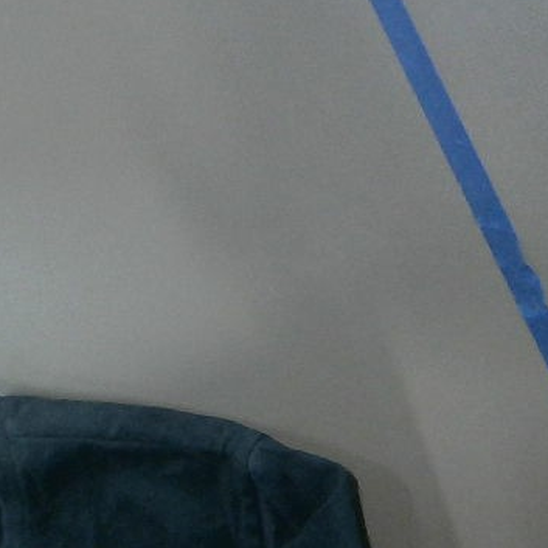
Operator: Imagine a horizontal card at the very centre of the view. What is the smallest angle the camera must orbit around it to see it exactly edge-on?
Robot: 61°.
